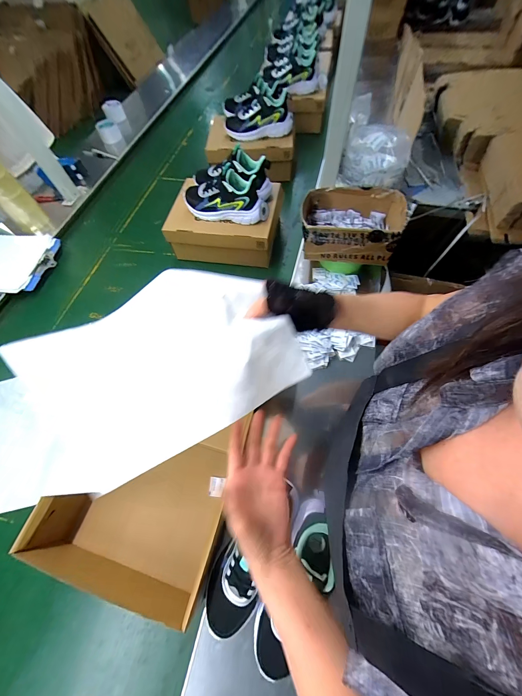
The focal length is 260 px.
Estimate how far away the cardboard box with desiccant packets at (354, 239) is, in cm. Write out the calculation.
Edge pixels: (301, 220), (408, 220)
Actual size across the view ≈ 27.9 cm
Size in the image = 408 − 301 = 107 px
Distance from the camera = focal length × actual size / size in the image = 260 × 27.9 / 107 = 67.8 cm
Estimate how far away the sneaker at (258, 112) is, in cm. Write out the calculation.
Edge pixels: (225, 120), (293, 120)
Actual size across the view ≈ 23.7 cm
Size in the image = 293 − 225 = 68 px
Distance from the camera = focal length × actual size / size in the image = 260 × 23.7 / 68 = 90.6 cm
